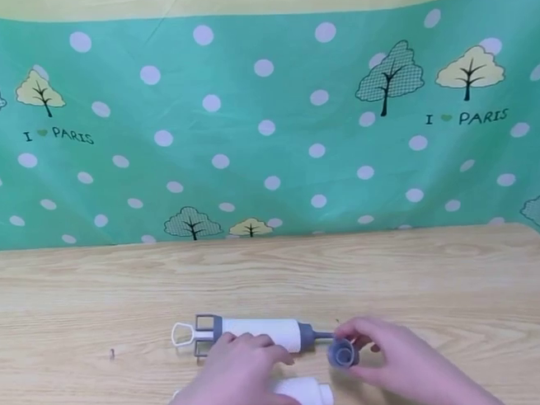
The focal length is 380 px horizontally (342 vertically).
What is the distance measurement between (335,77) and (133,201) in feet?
1.272

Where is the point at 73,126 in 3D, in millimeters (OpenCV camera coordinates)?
(-294, -125, 531)

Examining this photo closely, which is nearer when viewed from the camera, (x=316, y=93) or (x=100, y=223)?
(x=316, y=93)

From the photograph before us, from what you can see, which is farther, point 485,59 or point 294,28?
point 485,59

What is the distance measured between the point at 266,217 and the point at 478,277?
0.330m

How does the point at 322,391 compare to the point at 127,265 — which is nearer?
the point at 322,391

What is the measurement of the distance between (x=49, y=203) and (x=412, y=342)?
0.561 meters

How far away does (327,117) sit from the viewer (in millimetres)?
590

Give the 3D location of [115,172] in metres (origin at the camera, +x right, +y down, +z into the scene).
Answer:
(-0.247, -0.051, 0.585)

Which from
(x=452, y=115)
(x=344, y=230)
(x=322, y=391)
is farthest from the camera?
(x=344, y=230)

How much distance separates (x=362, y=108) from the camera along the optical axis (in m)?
0.595

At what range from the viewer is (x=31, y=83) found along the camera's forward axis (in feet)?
1.588

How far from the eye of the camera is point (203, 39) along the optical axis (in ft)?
1.567

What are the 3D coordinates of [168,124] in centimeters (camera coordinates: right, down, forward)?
(-14.5, -12.3, 52.8)

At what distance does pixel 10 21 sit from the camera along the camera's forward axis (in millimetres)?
424

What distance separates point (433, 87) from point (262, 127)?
0.260 m

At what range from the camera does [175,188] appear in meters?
0.608

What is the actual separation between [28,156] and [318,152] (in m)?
0.457

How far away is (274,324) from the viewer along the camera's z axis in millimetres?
522

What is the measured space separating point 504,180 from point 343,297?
14.03 inches

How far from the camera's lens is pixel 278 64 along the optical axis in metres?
0.517

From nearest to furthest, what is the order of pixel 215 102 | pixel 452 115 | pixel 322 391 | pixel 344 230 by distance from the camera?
1. pixel 322 391
2. pixel 215 102
3. pixel 452 115
4. pixel 344 230

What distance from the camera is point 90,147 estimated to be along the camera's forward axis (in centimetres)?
55.1
